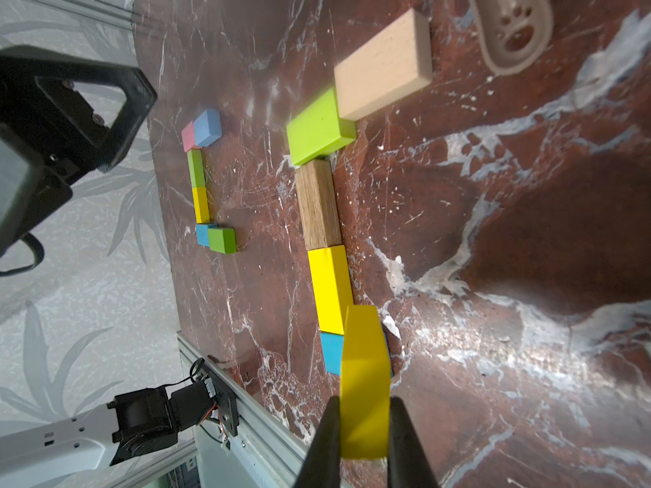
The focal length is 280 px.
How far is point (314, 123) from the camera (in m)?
0.19
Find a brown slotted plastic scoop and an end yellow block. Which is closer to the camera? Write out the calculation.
Brown slotted plastic scoop: at (514, 23), depth ≈ 10.4 cm
End yellow block: at (365, 375), depth ≈ 8.4 cm
Comparison: 8.4 < 10.4
Closer to the camera: end yellow block
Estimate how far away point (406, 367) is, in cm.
18.2
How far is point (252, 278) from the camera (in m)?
0.34
